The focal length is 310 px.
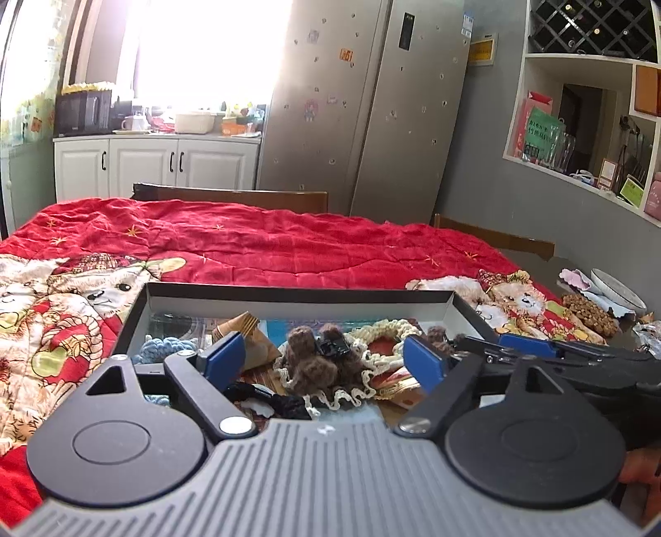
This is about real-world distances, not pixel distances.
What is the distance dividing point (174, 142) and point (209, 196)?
1089mm

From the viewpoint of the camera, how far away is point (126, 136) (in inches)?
52.99

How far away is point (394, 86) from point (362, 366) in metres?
1.367

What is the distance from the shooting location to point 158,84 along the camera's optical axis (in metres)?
1.629

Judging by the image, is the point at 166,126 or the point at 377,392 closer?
the point at 377,392

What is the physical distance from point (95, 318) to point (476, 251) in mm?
635

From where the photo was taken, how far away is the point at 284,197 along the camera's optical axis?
0.689m

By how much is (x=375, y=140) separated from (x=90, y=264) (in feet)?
4.212

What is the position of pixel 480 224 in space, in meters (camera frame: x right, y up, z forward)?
(0.717, 0.179, 1.306)

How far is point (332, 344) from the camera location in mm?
212

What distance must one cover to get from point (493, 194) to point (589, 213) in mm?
508

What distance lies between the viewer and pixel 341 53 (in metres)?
1.110

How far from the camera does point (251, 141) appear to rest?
154.3cm

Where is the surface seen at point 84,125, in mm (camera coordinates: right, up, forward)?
(-1421, 803, 1246)

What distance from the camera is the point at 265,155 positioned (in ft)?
4.143

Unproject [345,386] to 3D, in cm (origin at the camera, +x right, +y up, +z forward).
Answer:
(1.3, -8.7, 20.4)

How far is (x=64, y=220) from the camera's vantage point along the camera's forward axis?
0.372 metres

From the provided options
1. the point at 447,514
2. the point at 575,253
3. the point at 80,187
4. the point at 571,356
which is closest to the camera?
the point at 447,514

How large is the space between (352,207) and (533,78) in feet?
3.598

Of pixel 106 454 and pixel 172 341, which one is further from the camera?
pixel 172 341

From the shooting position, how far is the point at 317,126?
1.250 meters

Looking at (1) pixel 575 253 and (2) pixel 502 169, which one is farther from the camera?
(2) pixel 502 169

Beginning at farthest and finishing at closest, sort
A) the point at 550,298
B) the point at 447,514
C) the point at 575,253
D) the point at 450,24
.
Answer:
1. the point at 450,24
2. the point at 575,253
3. the point at 550,298
4. the point at 447,514
